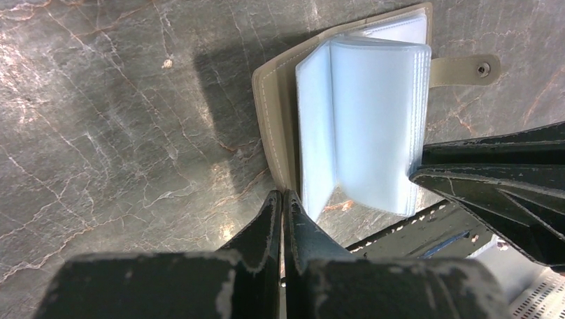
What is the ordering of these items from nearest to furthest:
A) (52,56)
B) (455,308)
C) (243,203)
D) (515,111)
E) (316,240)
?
(455,308), (316,240), (52,56), (243,203), (515,111)

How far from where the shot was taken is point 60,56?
113 millimetres

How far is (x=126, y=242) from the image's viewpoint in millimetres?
153

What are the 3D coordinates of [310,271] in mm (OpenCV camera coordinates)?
(3, 13, 35)

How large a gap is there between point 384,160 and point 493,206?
5.8 centimetres

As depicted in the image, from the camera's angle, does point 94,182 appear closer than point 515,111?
Yes

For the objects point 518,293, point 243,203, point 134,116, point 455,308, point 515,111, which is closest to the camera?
point 455,308

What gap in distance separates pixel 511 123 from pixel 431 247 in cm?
16.6

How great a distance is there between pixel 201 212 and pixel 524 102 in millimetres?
366

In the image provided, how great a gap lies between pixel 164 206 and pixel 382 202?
116 mm

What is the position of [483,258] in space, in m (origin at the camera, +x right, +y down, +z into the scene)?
(0.302, 0.149, 0.446)

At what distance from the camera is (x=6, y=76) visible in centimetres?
10.8

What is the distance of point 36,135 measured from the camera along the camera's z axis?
118mm

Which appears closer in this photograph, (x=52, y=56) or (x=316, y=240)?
(x=316, y=240)

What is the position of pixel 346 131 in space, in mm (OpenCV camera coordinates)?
(33, -14, 154)

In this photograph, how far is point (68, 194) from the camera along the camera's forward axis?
0.131m

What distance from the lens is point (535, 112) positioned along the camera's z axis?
35.7cm

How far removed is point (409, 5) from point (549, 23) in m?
0.214

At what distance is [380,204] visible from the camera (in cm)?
16.5

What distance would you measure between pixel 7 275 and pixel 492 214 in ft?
0.752

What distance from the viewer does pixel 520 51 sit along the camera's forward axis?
0.938 feet

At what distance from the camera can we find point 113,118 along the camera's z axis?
0.130 m

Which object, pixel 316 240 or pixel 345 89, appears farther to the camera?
pixel 345 89
